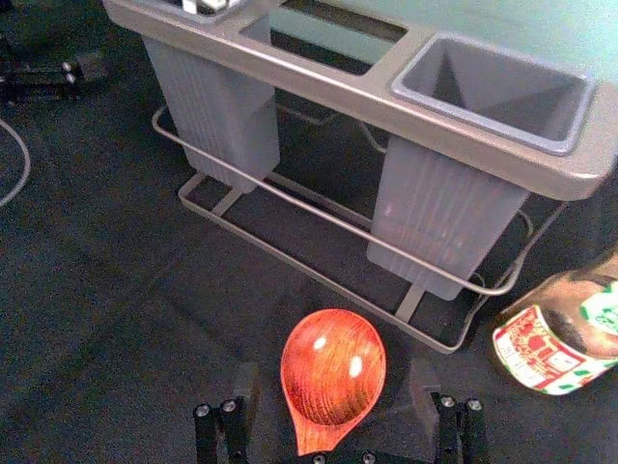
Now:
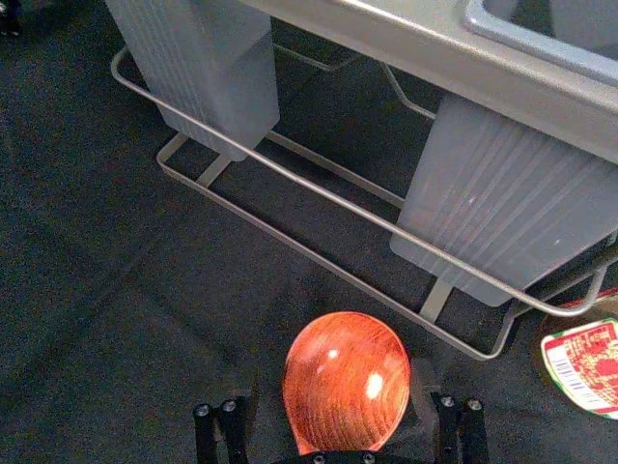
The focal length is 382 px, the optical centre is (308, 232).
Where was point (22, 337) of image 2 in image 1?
[62, 336]
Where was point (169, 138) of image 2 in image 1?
[189, 177]
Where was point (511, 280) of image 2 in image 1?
[456, 271]
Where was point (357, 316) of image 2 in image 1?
[342, 313]
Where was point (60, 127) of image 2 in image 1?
[99, 167]
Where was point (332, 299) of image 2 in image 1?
[323, 303]
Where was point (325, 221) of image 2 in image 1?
[317, 243]
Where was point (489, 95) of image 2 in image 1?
[408, 133]
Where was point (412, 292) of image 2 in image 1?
[390, 298]
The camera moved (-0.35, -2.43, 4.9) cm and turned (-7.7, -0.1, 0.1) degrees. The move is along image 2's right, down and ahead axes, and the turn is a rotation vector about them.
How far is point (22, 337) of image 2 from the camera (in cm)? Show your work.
Match in image 1: (62, 336)
Lens distortion: small
With the camera's turn undone = (62, 336) rotated by (7.7, 0.1, -0.1) degrees = (70, 283)
Parallax in y = 283 - 337 = -54 px
Pixels from centre = 283 - 232 = 51 px
Depth = (focal length * move down - pixels from centre * move ahead) / parallax = (382 * (-2.43) - 51 * 4.9) / (-54) = (-928.26 - 249.9) / (-54) = -1178.16 / (-54) = 21.8 cm
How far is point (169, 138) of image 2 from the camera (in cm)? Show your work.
Match in image 1: (189, 177)
Lens distortion: small
With the camera's turn undone = (189, 177) rotated by (7.7, 0.1, -0.1) degrees = (186, 123)
Parallax in x = 186 - 169 = 17 px
Pixels from centre = 186 - 308 = -122 px
Depth = (focal length * move right - pixels from centre * move ahead) / parallax = (382 * (-0.35) - (-122) * 4.9) / 17 = (-133.7 - (-597.8)) / 17 = 464.1 / 17 = 27.3 cm
